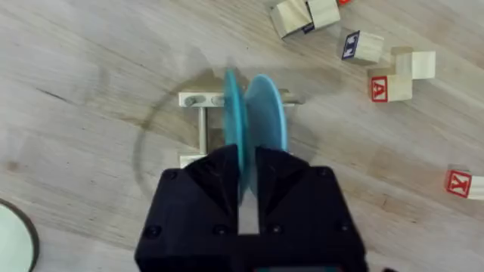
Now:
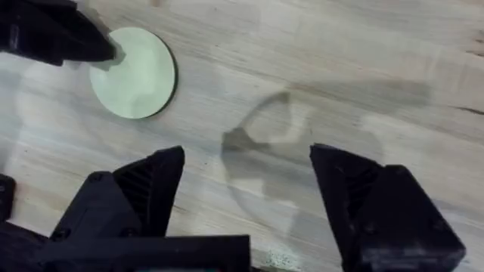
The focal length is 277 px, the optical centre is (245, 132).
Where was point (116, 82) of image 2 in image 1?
out of view
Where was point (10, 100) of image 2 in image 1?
out of view
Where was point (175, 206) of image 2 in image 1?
out of view
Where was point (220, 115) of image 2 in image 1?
out of view
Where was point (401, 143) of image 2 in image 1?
out of view
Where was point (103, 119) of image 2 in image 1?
out of view
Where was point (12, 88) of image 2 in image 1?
out of view
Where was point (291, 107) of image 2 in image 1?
out of view
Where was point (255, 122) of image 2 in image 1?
out of view
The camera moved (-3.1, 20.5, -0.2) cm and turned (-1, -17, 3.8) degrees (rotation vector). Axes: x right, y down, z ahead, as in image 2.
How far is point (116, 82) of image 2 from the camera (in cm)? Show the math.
Match in image 1: out of view, so can't triangulate
Estimated depth: about 36.5 cm
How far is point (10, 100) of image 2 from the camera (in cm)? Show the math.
Match in image 1: out of view, so can't triangulate
Estimated depth: about 39.1 cm
